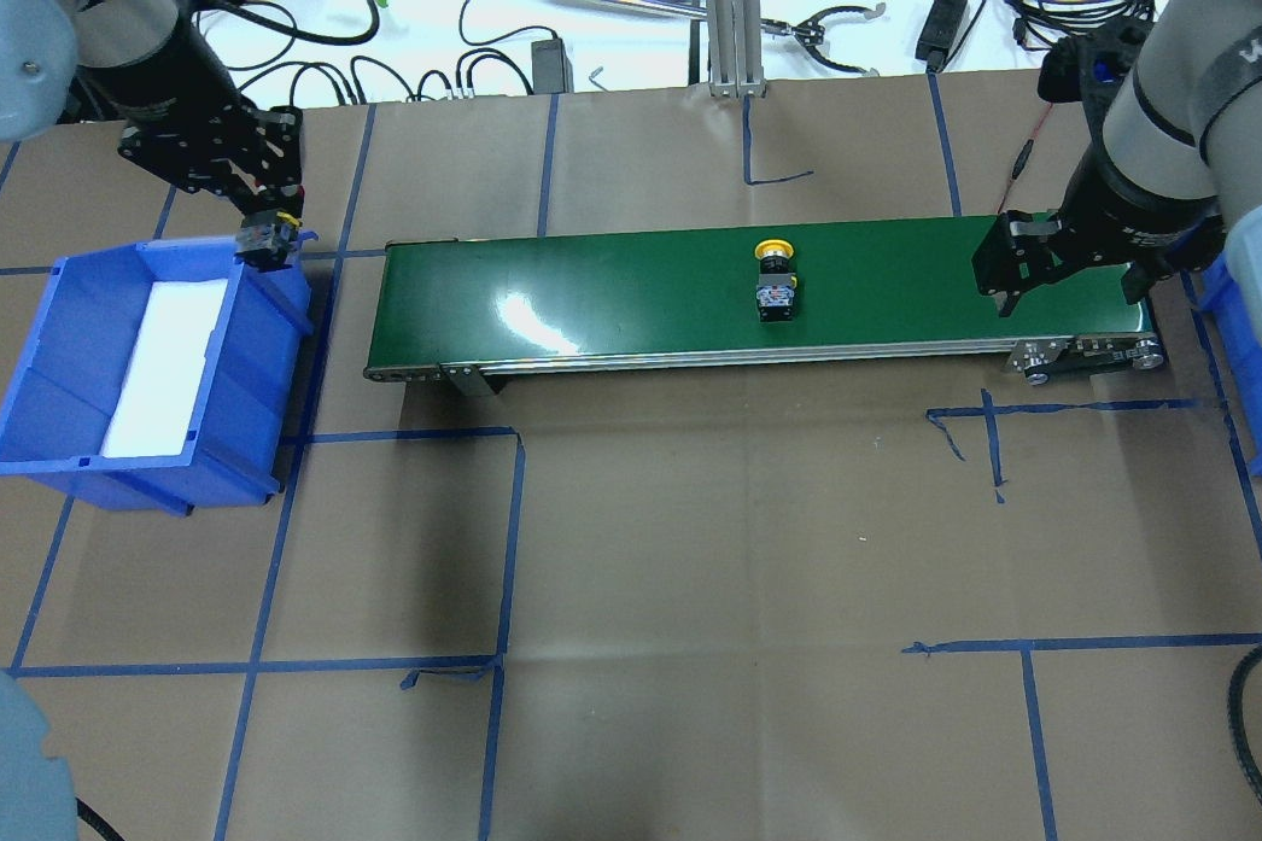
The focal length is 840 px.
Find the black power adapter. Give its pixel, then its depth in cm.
(942, 22), 119.7 cm
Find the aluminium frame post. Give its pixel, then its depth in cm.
(735, 25), 97.1 cm
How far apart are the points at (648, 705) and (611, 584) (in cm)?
12.1
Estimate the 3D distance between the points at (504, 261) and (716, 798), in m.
0.58
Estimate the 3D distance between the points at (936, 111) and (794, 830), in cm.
82.8
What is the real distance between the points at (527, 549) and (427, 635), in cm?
12.2
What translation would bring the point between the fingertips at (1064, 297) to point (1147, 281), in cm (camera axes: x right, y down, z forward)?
4.2, -0.5, -3.6
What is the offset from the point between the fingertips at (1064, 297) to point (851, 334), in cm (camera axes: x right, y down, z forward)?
-12.2, 0.0, 23.1
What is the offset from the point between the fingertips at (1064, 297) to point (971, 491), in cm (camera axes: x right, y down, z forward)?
-0.2, 15.6, 23.1
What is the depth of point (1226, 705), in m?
0.74
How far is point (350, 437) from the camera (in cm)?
90.3
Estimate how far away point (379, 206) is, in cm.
103.4
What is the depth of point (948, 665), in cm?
77.2
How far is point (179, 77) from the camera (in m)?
0.55
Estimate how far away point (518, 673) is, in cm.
79.3
